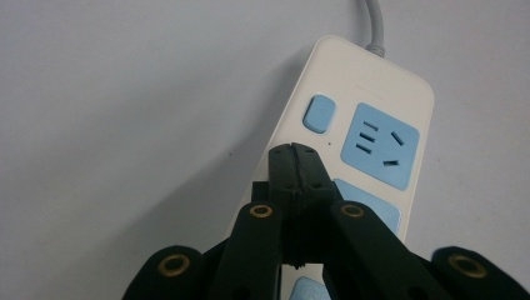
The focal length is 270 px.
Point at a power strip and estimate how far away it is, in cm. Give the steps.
Location: (358, 113)
Edge pixels: (286, 105), (421, 159)
Apparent span = √((421 − 286)² + (159 − 105)²) = 145 px
True span ≈ 7.0 cm
Distance from the camera = focal length × true span / apparent span = 270 × 7.0 / 145 = 13.0 cm
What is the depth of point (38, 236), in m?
0.117
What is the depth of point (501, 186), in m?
0.169
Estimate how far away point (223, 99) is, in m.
0.152
